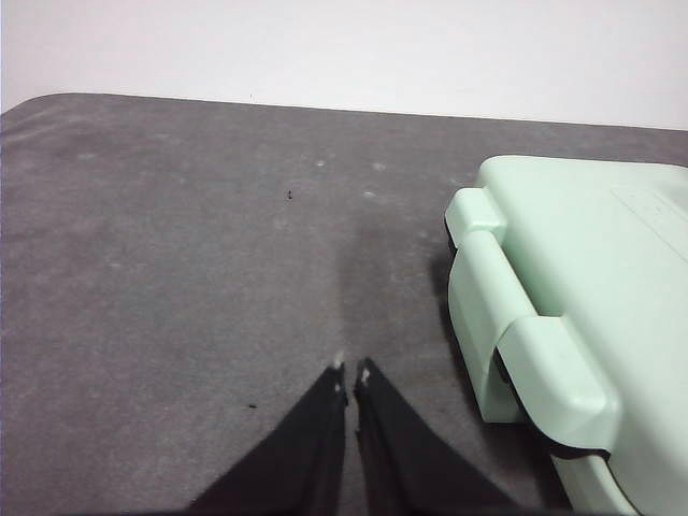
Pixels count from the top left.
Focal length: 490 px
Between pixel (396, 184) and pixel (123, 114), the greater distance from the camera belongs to pixel (123, 114).
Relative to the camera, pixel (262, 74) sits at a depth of 647 mm.
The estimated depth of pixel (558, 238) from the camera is 246 mm.
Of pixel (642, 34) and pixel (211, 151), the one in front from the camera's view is pixel (211, 151).
